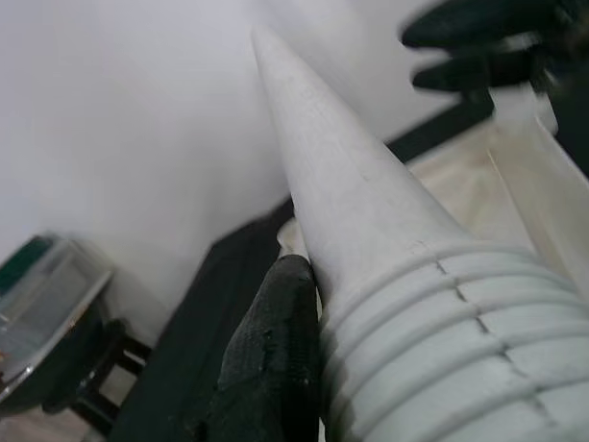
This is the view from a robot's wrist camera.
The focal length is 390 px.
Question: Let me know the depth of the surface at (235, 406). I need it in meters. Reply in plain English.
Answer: 0.060 m from the camera.

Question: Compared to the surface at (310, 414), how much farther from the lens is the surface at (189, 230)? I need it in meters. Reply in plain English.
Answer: by 0.761 m

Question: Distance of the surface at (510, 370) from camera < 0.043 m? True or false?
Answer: False.

